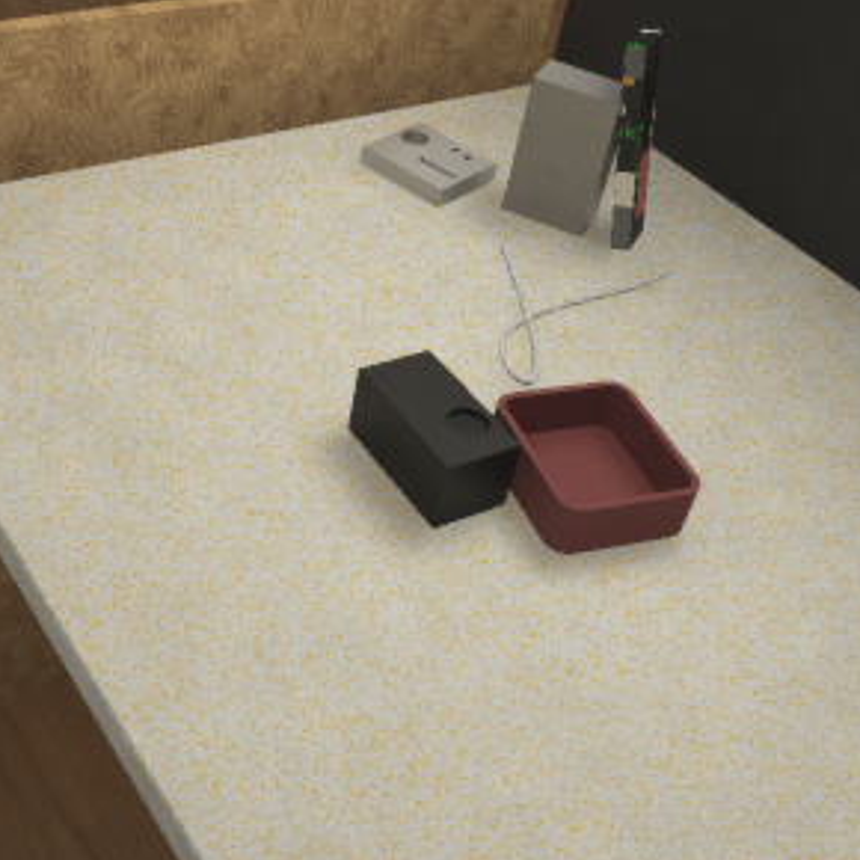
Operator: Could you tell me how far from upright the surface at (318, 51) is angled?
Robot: Roughly 0 degrees.
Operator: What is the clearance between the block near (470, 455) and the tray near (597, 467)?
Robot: Roughly 1.1 cm.
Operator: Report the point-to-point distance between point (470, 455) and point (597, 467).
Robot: Roughly 13.7 cm.
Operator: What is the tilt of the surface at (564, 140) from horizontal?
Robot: Roughly 90 degrees.
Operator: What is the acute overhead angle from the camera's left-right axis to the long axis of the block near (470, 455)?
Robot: Roughly 56 degrees.
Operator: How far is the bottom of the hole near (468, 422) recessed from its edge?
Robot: Roughly 0.6 cm.
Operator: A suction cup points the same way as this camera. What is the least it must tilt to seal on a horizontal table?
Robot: Roughly 51 degrees.
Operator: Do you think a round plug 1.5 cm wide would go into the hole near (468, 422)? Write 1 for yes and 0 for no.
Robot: 1
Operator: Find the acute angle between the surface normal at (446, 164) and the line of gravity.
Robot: Roughly 0 degrees.
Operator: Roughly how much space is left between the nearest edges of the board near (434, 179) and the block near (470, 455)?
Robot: Roughly 29.7 cm.
